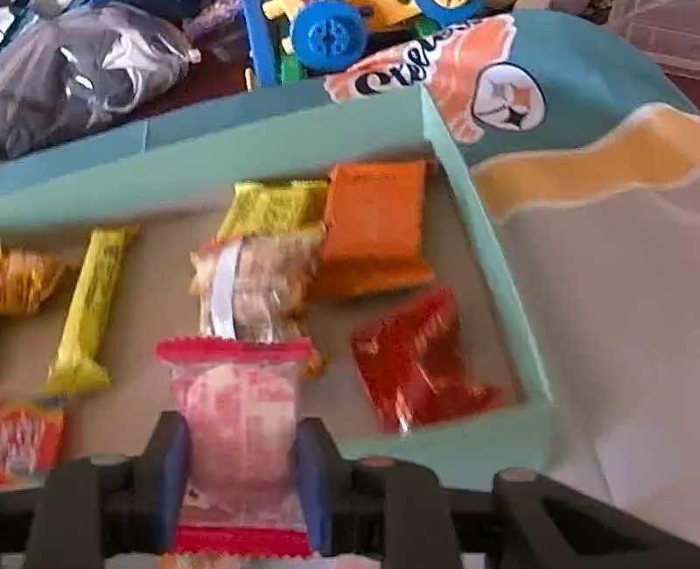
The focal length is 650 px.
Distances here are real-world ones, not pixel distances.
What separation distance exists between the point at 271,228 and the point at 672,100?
0.284 meters

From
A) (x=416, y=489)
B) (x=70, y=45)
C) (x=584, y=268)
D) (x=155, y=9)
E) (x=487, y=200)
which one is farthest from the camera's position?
(x=155, y=9)

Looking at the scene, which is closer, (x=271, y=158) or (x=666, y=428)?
(x=666, y=428)

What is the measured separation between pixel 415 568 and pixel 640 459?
233mm

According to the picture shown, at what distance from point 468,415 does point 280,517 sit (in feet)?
0.538

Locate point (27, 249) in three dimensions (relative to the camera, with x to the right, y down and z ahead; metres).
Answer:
(-0.232, -0.026, 0.430)

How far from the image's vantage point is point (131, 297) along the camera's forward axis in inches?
15.27

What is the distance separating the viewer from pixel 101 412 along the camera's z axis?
1.079ft

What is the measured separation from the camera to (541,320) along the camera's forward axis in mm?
322

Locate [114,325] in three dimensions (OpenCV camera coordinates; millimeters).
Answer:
(-141, 25, 374)

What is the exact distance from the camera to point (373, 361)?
310 mm

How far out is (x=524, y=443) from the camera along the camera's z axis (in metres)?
0.240

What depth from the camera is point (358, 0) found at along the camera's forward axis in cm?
55.5

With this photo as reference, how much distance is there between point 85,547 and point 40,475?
262 mm

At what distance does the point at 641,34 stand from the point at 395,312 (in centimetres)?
49.2

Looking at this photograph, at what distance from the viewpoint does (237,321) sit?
0.955 feet

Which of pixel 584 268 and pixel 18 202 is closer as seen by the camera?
pixel 584 268

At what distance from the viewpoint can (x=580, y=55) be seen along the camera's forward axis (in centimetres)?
41.6

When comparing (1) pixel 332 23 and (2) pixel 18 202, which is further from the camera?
(1) pixel 332 23

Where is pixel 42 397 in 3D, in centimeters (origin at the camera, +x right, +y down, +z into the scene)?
(-16.9, 6.4, 32.9)

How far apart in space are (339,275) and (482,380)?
0.098 meters

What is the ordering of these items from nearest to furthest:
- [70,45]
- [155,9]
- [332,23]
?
[332,23], [70,45], [155,9]

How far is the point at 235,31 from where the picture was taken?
66.4cm
